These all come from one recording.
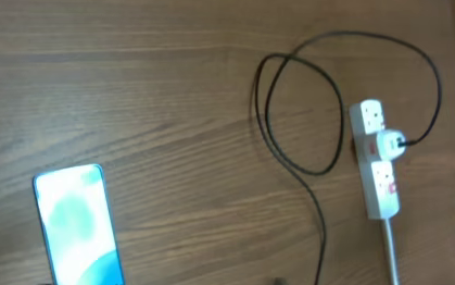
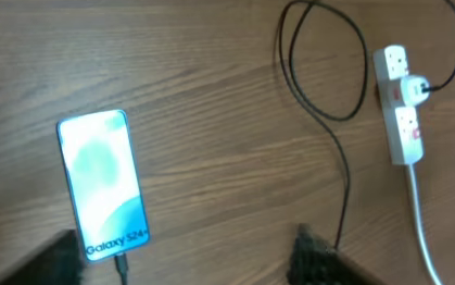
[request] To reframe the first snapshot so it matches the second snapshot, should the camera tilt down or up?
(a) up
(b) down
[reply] b
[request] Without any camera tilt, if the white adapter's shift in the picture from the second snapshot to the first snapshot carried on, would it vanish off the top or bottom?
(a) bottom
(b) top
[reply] a
